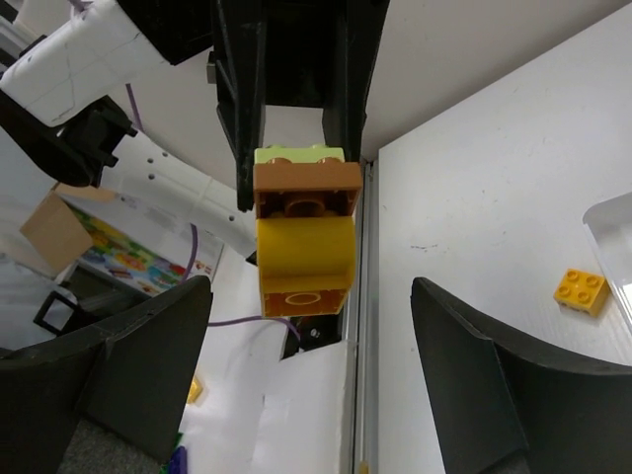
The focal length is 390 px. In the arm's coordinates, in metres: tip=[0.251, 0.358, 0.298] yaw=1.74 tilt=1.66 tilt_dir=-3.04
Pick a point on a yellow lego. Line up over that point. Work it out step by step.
Yellow lego: at (304, 259)
Spot straight below the gripper: (318, 291)
Error right in the image: about 0.016 m (measured in the arm's xy plane; from this camera angle, the point appears left of the landing spot)
Error up in the image: about -0.012 m (measured in the arm's xy plane; from this camera angle, the point appears above the landing spot)
Image right, in the arm's axes = (cos(yaw), sin(yaw)) = (cos(1.74), sin(1.74)) = (-0.168, 0.986)
Image up, in the arm's axes = (-sin(yaw), cos(yaw)) = (-0.986, -0.168)
Move = error right * image right + error up * image up = 0.016 * (-0.168, 0.986) + (-0.012) * (-0.986, -0.168) = (0.009, 0.018) m
Target = tip + move = (0.251, 0.358) + (0.009, 0.018) = (0.260, 0.376) m
Length of the move = sqrt(0.009^2 + 0.018^2) = 0.02012 m
Lined up before the move (within 0.02 m)? 0.02012 >= 0.02, so no
